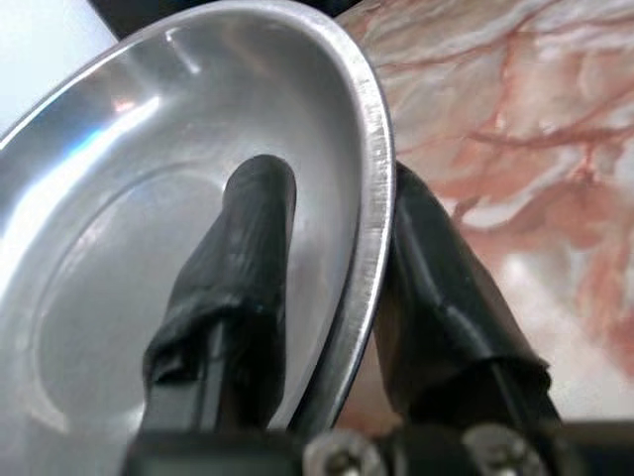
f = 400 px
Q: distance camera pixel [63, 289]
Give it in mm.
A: 166 mm.
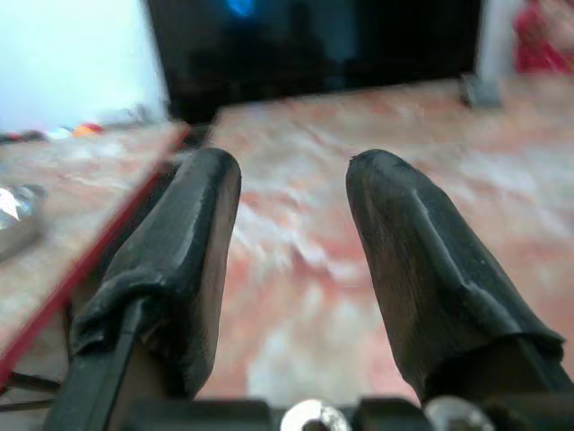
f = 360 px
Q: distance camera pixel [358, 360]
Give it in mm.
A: 222 mm.
